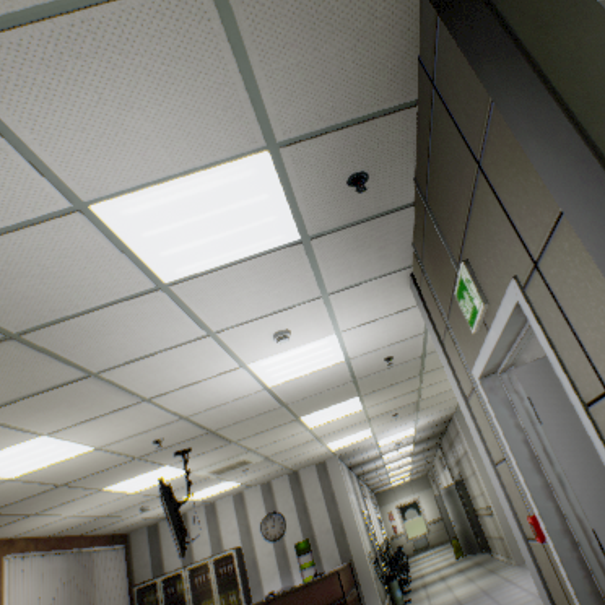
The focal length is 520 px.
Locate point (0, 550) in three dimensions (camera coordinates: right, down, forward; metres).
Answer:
(-4.56, 3.72, 9.17)

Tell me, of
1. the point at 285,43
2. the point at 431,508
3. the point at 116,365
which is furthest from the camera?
the point at 431,508

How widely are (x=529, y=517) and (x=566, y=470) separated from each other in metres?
0.38

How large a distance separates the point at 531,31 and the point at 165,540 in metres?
13.5

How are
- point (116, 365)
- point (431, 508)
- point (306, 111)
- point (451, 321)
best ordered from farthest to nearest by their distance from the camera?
point (431, 508) → point (116, 365) → point (451, 321) → point (306, 111)

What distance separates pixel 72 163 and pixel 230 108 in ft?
2.48

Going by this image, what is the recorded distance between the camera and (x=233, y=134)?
2.51 metres

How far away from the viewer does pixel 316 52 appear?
218cm

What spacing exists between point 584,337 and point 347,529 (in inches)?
453

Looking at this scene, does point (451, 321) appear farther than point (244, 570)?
No

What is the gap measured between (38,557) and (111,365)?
6901 millimetres

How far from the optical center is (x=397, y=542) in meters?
28.2

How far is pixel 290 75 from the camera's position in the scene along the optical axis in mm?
2257

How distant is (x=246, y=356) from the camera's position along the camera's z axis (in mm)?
5254

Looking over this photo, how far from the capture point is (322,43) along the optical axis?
214 cm

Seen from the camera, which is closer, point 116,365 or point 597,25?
point 597,25

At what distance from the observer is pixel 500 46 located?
146 cm

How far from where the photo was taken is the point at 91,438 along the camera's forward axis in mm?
6093

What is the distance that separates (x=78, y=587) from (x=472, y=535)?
1105cm

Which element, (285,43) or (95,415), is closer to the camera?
(285,43)

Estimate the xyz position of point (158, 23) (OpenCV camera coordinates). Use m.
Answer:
(-0.53, -1.05, 1.90)

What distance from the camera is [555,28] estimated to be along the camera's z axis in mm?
1350

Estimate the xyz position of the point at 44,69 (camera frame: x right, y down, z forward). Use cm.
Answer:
(-95, -88, 197)
